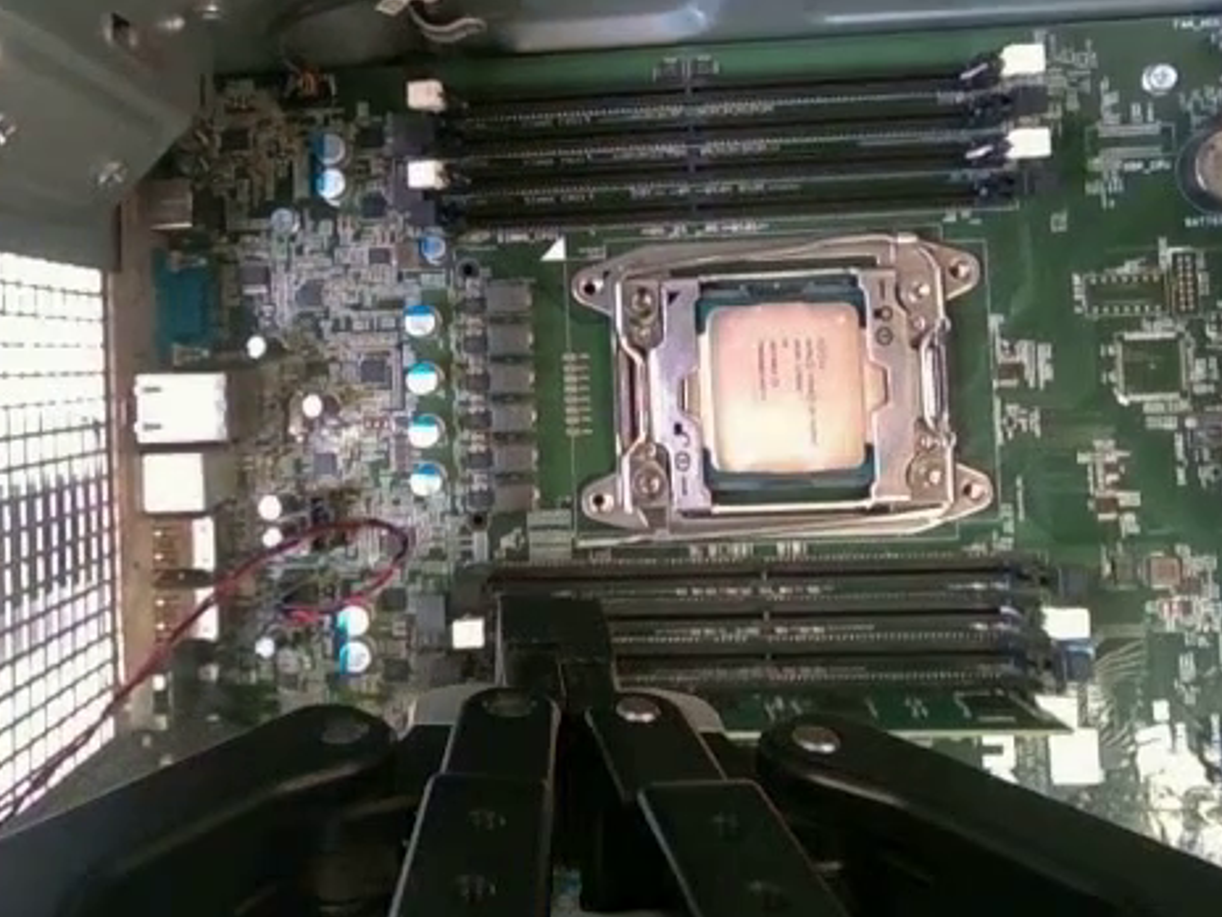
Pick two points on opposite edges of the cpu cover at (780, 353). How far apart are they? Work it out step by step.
Physical span: about 6.9 cm
Endpoints: (776, 243), (786, 515)
Span in the image = sqrt((786 - 776)^2 + (515 - 243)^2) = 272 px
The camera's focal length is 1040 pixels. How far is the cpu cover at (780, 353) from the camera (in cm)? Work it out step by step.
Depth = focal length * physical span / span in the image = 1040 * 6.9 / 272 = 26.4 cm
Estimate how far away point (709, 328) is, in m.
0.26
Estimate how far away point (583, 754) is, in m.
0.12
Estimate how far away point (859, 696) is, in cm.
25.3
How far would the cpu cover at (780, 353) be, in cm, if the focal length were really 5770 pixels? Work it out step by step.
Depth = focal length * physical span / span in the image = 5770 * 6.9 / 272 = 146.4 cm
